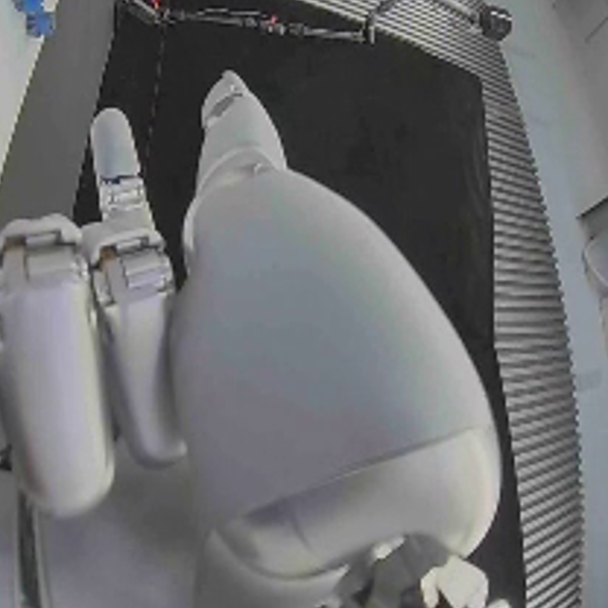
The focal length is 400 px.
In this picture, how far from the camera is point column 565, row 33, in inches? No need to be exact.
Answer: 80in.
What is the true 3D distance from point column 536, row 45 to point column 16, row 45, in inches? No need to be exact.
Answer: 96in.
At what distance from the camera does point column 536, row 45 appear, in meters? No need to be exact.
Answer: 1.83m.
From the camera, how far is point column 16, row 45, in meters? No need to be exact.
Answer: 0.22m.
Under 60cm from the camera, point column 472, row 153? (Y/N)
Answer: N.
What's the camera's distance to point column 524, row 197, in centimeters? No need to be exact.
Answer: 130cm.
